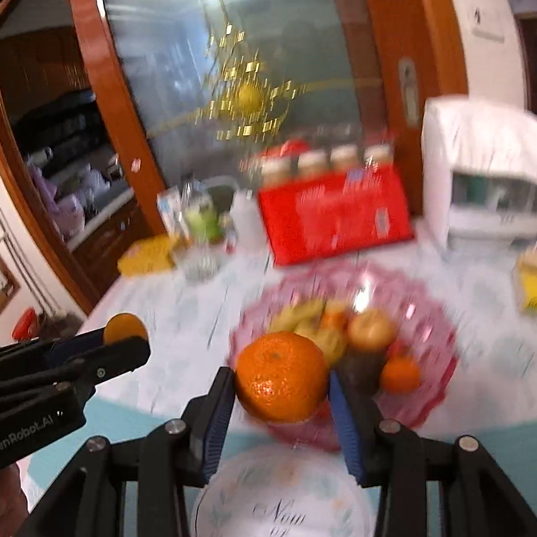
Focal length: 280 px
(1) Would the apple appear on the left or right if this photo were shown unmirrored? Answer in JSON.
Solution: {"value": "right"}
(2) Would pushing the dimpled mandarin seen at (281, 375) to the left, as seen from the camera, move it toward the apple? Answer in JSON.
Solution: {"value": "no"}
(3) Suppose a laser rangefinder on the camera measures both. Which reflection returns sooner, the apple or the dimpled mandarin seen at (281, 375)? Answer in JSON.
Solution: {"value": "the dimpled mandarin"}
(4) Adding atmospheric haze in post, where far objects fade toward gray, which of the dimpled mandarin seen at (281, 375) or the apple would fade more toward gray? Answer in JSON.
Solution: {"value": "the apple"}
